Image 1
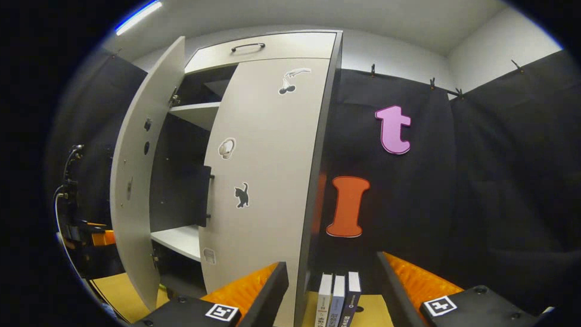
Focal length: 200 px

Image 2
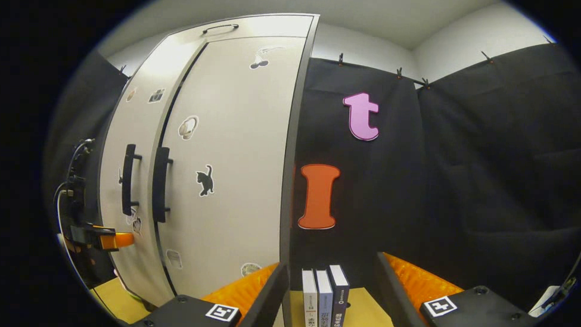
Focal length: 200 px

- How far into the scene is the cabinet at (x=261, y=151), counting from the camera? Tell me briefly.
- 0.320 m.
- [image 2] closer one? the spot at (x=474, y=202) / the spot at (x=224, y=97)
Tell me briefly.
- Pretty sure it's the spot at (x=224, y=97).
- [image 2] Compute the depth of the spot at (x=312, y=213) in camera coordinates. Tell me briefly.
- I'd say 0.836 m.
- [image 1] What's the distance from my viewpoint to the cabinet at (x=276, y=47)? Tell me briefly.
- Approximately 0.454 m.
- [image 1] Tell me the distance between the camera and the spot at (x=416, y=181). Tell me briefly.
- About 0.822 m.
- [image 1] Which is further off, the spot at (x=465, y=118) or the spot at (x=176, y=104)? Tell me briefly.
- The spot at (x=465, y=118) lies farther out.
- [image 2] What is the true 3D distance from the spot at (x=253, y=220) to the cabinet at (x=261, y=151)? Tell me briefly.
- It comes to 0.130 m.
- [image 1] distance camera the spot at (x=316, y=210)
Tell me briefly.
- It's roughly 0.379 m from the lens.
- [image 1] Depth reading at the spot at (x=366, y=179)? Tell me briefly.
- 0.883 m from the camera.
